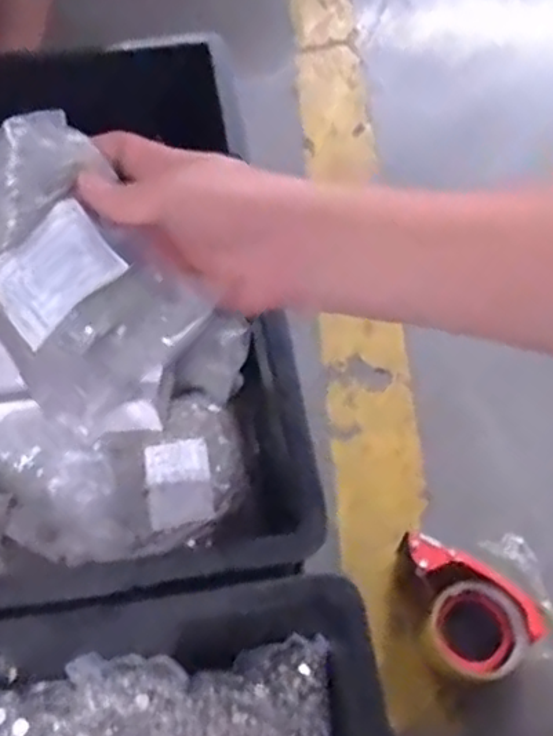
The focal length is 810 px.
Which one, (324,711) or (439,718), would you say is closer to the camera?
(324,711)

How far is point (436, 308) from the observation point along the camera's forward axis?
0.384 metres

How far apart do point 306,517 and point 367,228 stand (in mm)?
200

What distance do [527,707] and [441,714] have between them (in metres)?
0.079

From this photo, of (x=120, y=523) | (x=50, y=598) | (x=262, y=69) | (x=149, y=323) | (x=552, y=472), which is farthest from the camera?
(x=262, y=69)

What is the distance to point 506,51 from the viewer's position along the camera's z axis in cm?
135.8

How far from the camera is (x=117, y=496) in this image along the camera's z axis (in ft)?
1.999

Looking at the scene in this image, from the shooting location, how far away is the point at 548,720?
728 mm

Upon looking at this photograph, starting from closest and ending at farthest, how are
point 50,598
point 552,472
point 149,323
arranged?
point 149,323, point 50,598, point 552,472

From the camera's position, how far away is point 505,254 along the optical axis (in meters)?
0.360

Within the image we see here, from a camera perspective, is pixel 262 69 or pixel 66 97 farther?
pixel 262 69

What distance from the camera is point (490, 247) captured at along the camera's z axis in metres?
0.360

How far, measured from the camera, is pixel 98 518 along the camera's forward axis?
0.595 m

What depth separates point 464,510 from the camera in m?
0.839

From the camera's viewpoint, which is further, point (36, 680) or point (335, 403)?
point (335, 403)

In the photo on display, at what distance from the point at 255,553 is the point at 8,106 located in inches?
20.90

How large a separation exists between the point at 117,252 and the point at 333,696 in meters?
0.316

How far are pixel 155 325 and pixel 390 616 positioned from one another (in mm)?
473

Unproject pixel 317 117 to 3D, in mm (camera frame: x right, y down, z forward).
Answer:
(56, -337, 1104)

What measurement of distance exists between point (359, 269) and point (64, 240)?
14.9cm

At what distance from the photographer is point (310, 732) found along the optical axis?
49.7 centimetres

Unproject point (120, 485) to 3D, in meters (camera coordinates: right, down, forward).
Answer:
(-0.117, 0.089, 0.613)

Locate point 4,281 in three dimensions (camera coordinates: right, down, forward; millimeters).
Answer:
(-138, -44, 417)
